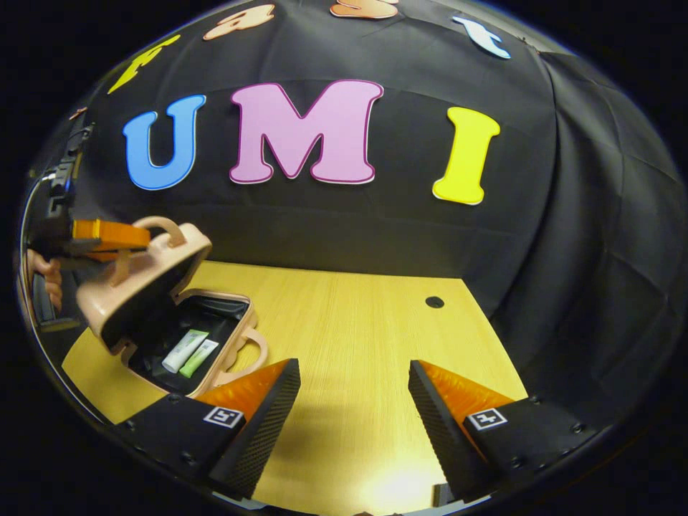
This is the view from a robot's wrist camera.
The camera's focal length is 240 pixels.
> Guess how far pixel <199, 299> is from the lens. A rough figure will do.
484 mm.
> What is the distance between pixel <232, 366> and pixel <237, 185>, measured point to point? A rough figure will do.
478 mm.
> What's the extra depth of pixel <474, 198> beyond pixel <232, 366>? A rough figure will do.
165 mm.
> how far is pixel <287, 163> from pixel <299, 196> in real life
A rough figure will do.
98 mm.
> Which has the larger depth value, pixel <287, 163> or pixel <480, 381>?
Pixel <287, 163>.
